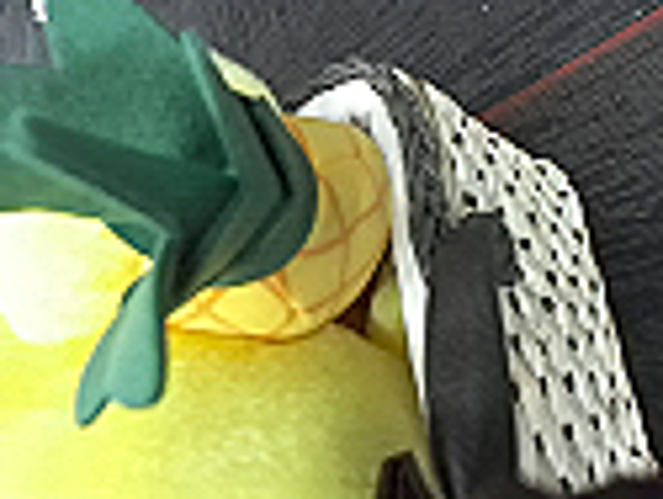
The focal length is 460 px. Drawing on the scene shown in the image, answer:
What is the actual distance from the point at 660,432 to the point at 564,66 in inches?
9.56

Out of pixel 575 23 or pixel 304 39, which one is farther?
pixel 304 39

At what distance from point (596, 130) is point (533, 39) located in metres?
0.083

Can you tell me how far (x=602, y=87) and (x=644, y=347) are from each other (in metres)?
0.168

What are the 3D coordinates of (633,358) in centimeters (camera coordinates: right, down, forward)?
(18.9, 6.8, 27.7)

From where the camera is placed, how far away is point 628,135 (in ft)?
0.914

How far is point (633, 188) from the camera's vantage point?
27.7cm

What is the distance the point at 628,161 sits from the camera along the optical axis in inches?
10.97

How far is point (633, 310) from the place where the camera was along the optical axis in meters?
0.277

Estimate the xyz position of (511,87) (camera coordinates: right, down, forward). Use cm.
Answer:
(13.3, -11.9, 33.3)

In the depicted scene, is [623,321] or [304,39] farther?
[304,39]

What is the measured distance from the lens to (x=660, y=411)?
0.879 feet

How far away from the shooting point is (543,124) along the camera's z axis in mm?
316

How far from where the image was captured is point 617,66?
0.931 feet

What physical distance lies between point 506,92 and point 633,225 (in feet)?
0.429

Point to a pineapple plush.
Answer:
[193,199]

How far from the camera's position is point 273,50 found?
1.718 feet

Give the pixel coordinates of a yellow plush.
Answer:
(193, 411)

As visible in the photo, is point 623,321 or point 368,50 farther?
point 368,50
